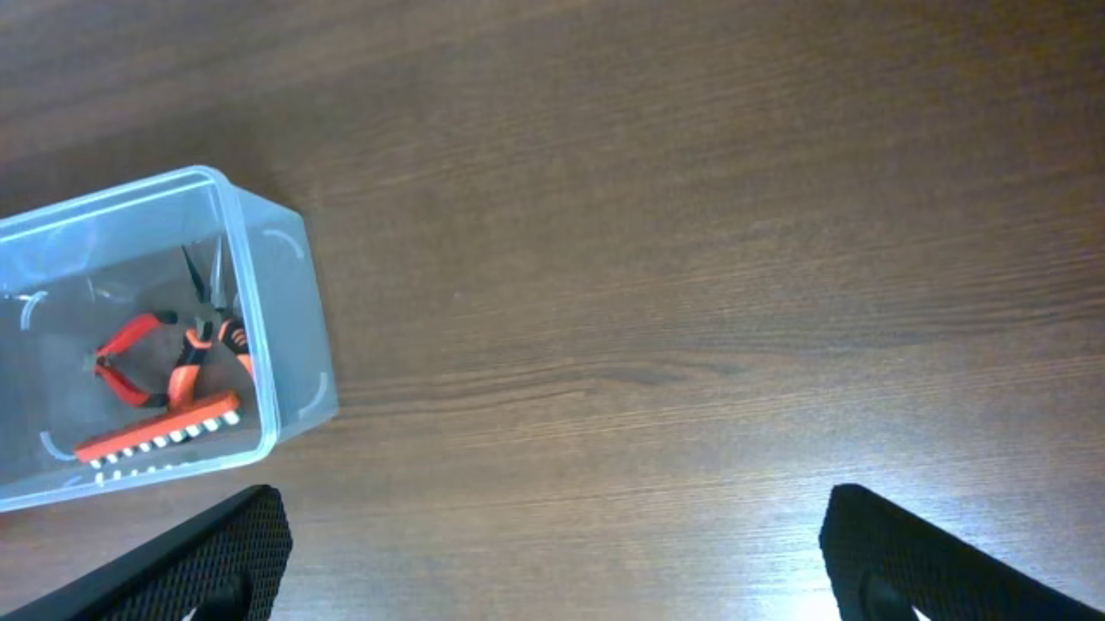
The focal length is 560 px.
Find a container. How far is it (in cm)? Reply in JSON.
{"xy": [94, 268], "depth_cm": 46.0}
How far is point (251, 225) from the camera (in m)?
0.364
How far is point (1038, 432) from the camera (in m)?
0.350
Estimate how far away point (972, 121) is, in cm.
35.9
